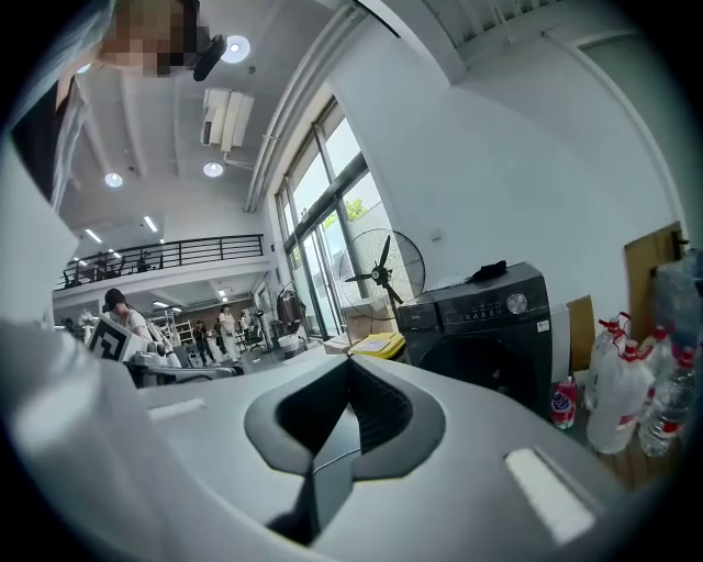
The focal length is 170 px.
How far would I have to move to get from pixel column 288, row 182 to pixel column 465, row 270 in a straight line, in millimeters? 4732
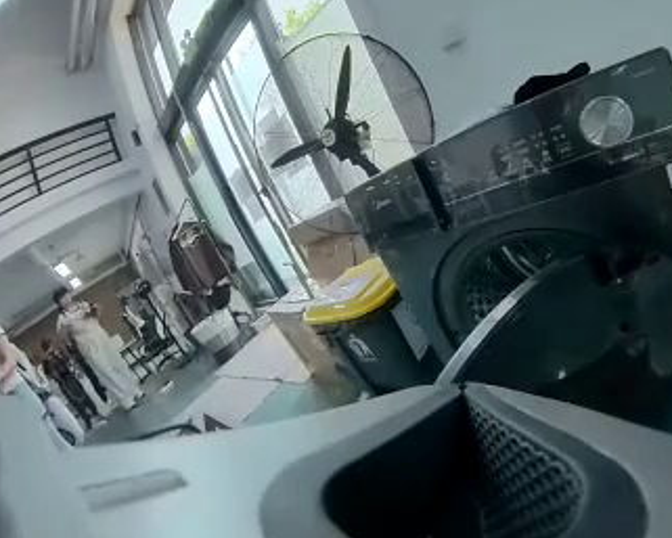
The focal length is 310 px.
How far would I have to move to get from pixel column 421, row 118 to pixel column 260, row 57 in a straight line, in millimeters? 1924
